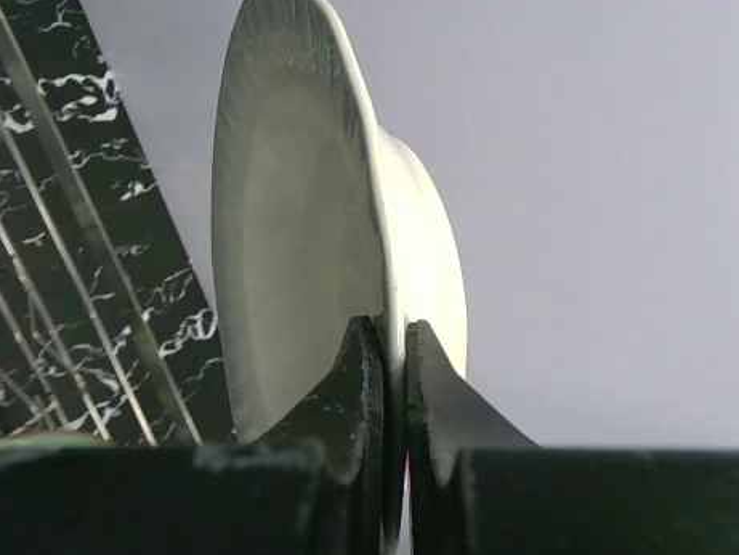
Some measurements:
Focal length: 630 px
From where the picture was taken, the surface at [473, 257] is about 18 inches away.
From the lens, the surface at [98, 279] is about 19 inches away.
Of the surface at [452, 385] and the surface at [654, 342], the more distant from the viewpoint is the surface at [654, 342].
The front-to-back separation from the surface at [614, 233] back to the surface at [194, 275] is 6 inches.
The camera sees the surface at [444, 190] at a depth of 18 inches.
